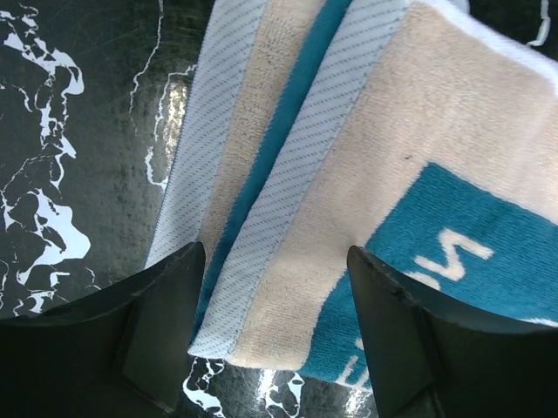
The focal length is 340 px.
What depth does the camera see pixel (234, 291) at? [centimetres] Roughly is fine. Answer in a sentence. Pixel (234, 291) has a depth from the camera of 15 centimetres.
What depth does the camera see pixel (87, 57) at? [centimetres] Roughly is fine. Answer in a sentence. Pixel (87, 57) has a depth from the camera of 14 centimetres.
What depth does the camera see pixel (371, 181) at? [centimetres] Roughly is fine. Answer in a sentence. Pixel (371, 181) has a depth from the camera of 14 centimetres.
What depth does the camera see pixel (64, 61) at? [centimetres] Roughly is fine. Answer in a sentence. Pixel (64, 61) has a depth from the camera of 14 centimetres.
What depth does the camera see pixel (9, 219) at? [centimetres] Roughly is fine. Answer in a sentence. Pixel (9, 219) has a depth from the camera of 16 centimetres.
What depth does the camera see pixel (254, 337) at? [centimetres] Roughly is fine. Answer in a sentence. Pixel (254, 337) has a depth from the camera of 15 centimetres.
